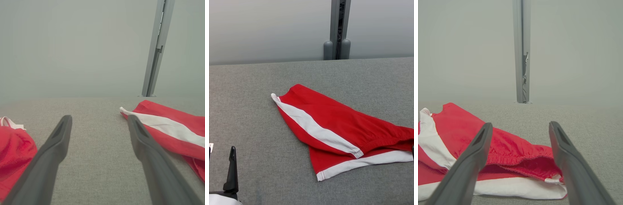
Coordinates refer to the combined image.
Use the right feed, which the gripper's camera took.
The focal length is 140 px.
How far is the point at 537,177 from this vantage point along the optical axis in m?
0.192

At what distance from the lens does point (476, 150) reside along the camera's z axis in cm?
7.4

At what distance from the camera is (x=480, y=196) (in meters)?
0.194

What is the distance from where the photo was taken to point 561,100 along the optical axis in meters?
0.762

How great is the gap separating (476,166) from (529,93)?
718 mm

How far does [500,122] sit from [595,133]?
0.232m

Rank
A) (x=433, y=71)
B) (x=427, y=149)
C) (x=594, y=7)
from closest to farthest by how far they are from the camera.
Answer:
(x=427, y=149) < (x=594, y=7) < (x=433, y=71)

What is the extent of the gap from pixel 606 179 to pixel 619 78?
605 millimetres

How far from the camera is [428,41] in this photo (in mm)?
724

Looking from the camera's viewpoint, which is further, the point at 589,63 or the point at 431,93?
the point at 431,93

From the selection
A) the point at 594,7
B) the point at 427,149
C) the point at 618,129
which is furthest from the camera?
the point at 594,7

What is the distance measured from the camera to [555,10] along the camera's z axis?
602mm

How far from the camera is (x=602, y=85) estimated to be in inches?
27.26

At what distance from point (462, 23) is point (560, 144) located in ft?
2.522

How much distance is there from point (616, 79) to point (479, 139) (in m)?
0.767

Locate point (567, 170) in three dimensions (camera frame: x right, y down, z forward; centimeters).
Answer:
(2.4, 3.5, 6.9)

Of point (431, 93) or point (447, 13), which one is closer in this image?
point (447, 13)

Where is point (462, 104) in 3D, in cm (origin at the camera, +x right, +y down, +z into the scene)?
(-20.4, 0.9, 48.3)

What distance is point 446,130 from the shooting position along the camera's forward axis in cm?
26.9

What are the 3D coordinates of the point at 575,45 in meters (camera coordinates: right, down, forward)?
(0.243, -0.250, 0.643)

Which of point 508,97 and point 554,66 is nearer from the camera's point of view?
point 554,66

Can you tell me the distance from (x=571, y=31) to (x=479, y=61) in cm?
45.2

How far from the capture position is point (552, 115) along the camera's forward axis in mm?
402
